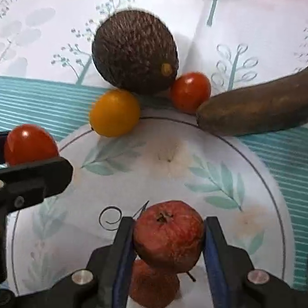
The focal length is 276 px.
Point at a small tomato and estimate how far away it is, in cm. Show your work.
Position in the image: (190, 91)
Edges: (175, 107), (205, 75)
Size in the image = √((205 - 175)² + (107 - 75)²) = 44 px
Actual size ≈ 3.0 cm
Depth = focal length · actual size / size in the image = 276 · 3.0 / 44 = 18.8 cm
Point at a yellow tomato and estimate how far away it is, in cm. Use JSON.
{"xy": [115, 113], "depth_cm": 17.9}
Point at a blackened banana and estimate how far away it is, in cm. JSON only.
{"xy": [275, 101], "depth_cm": 16.1}
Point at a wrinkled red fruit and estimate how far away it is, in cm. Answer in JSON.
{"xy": [168, 239], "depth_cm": 9.6}
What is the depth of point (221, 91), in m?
0.205
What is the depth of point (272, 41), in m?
0.219
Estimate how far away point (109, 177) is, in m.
0.188
